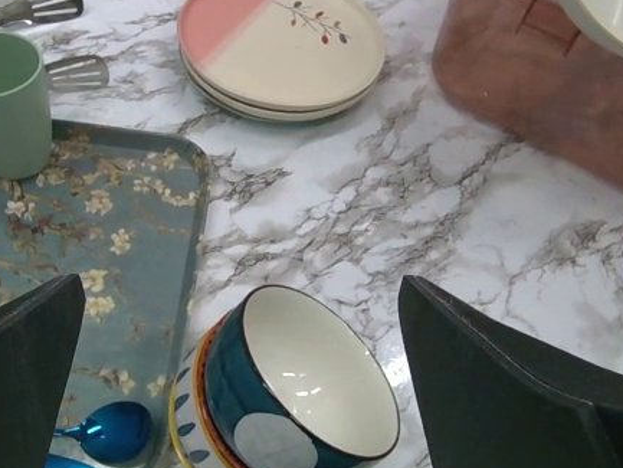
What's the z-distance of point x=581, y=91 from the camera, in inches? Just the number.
20.3
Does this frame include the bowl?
yes
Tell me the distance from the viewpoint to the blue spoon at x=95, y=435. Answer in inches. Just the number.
14.0
